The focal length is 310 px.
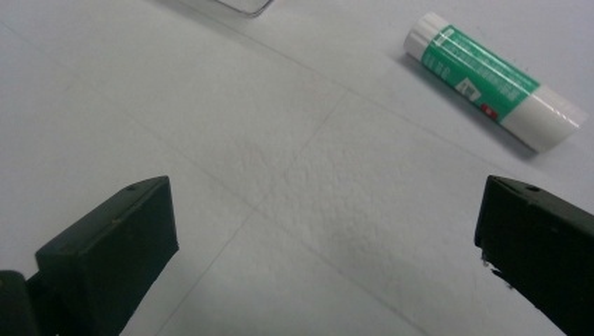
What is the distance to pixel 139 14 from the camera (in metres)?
0.23

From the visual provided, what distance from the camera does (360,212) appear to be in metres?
0.16

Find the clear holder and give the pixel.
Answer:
[241,7]

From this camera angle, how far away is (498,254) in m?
0.08

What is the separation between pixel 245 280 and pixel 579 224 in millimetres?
130

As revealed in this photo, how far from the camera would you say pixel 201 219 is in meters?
0.17

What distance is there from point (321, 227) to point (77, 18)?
0.24m

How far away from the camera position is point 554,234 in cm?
6.7

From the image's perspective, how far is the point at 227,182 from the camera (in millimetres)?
172

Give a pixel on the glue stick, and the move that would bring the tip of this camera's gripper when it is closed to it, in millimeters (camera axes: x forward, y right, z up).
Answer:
[495,79], offset (45, 94, 53)

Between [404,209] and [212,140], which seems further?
[212,140]

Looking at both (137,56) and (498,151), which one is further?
(137,56)

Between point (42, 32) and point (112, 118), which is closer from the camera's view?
point (112, 118)

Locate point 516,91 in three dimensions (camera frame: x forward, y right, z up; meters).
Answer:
(0.153, 0.111, 0.038)

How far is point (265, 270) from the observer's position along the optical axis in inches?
6.01

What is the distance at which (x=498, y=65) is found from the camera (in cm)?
15.8

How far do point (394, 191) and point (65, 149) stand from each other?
20.0cm

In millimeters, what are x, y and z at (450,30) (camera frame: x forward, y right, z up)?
(169, 86, 77)

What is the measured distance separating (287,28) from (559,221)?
19.2 centimetres
